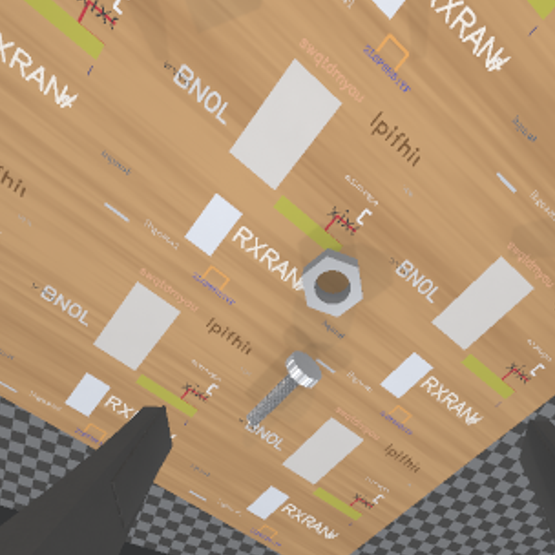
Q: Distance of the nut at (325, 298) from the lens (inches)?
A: It's roughly 9.4 in from the lens.
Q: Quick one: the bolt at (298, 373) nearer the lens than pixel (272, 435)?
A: Yes
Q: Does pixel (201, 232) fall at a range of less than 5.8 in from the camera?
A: No
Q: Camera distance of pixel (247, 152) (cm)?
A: It's about 23.1 cm away.
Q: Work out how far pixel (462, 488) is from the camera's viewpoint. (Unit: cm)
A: Estimated at 28.5 cm.
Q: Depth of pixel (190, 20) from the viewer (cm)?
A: 21.5 cm or so.
